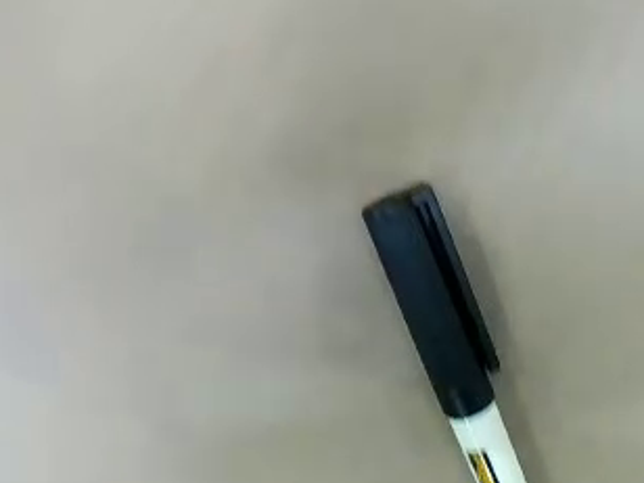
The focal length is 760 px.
Work out how far pixel (47, 454) is from the camera's viewpoint. Give it in mm. -> 201
Work out how far pixel (356, 417) is from the camera's viewpoint. Give it in mm. -> 176
Work out how far pixel (24, 415) is from the camera's viewpoint. Give it in mm. -> 199
Work out how far pixel (86, 116) is from the camera's viewpoint. Give it in mm. -> 171
Work out how far pixel (469, 178) is from the camera's viewpoint. Give it in mm. -> 156
